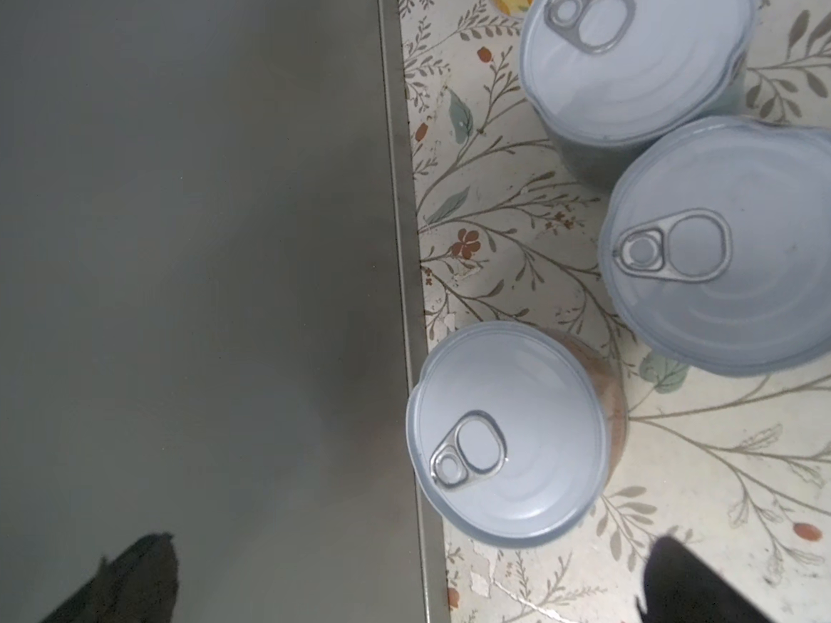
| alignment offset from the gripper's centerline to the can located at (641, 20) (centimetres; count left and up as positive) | (-8.2, 9.1) |
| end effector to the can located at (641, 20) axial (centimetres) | 12.4 |
